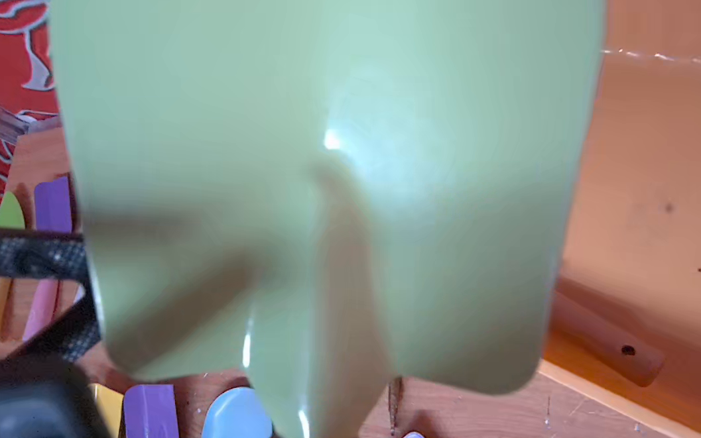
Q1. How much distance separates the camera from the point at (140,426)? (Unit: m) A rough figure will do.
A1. 0.40 m from the camera.

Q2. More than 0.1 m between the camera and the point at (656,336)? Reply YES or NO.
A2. YES.

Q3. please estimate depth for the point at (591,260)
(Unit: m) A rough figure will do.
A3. That's 0.33 m.

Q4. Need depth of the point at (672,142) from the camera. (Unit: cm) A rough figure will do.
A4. It's roughly 33 cm from the lens.

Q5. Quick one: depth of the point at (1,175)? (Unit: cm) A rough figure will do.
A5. The point at (1,175) sits about 67 cm away.

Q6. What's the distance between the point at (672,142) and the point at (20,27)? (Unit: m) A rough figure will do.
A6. 0.64 m or so.

